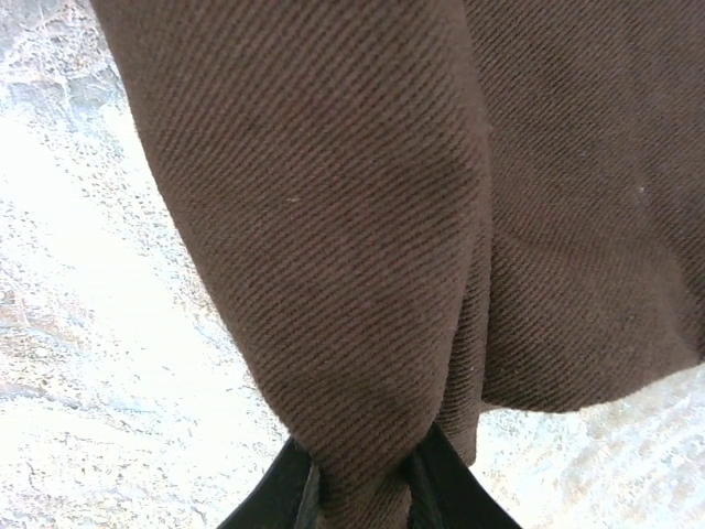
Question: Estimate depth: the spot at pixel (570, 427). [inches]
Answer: 5.2 inches

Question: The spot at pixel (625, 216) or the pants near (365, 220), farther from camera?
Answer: the spot at pixel (625, 216)

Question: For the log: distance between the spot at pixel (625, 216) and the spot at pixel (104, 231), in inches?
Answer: 5.0 inches

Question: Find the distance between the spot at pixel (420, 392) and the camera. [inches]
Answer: 3.0 inches

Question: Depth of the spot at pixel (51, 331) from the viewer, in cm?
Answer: 10.4 centimeters

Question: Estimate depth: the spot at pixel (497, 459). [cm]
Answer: 13.2 centimeters

